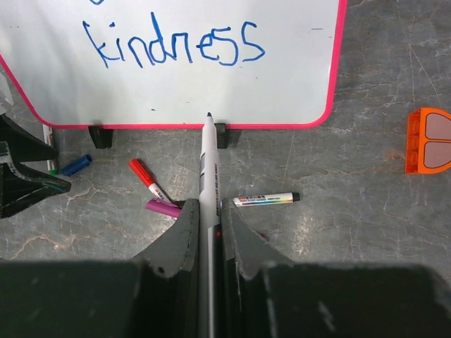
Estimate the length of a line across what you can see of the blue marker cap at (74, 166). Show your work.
True span ~ 4.4 cm
Opposite edges: (62, 174), (91, 157)
Span in the image = sqrt((91 - 62)**2 + (174 - 157)**2) = 34 px
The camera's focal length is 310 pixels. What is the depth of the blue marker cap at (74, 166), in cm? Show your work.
Distance from the camera = focal length * true span / span in the image = 310 * 4.4 / 34 = 40.1 cm
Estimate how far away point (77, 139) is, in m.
0.40
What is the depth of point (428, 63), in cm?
31.8
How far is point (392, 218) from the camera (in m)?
0.32
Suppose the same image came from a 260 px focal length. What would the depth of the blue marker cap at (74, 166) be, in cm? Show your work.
Distance from the camera = focal length * true span / span in the image = 260 * 4.4 / 34 = 33.6 cm
